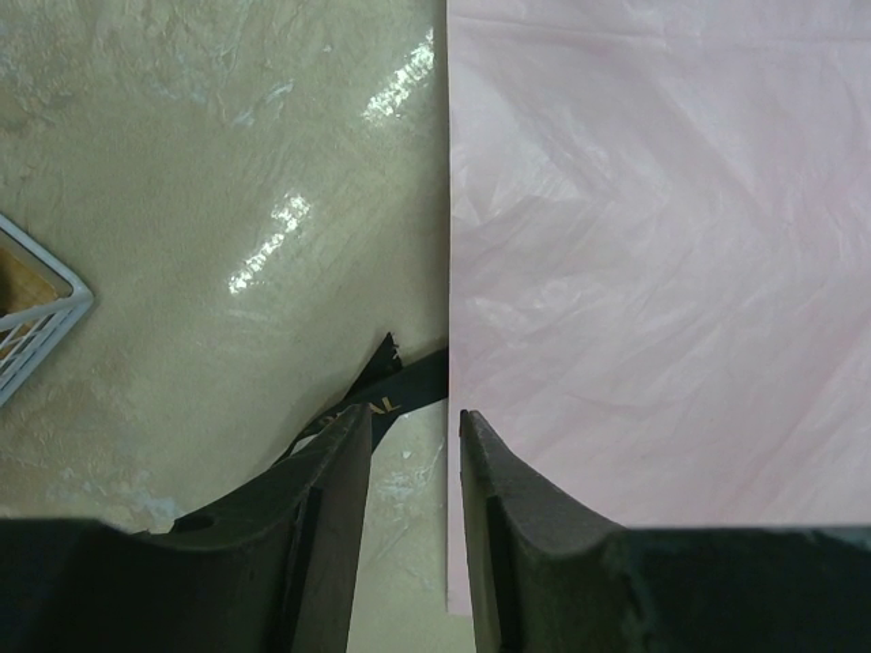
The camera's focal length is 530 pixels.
[INFO] side shift to align with the pink paper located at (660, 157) (cm; count right as positive): +9
[INFO] TCP to the pink paper along tool axis (cm): 11
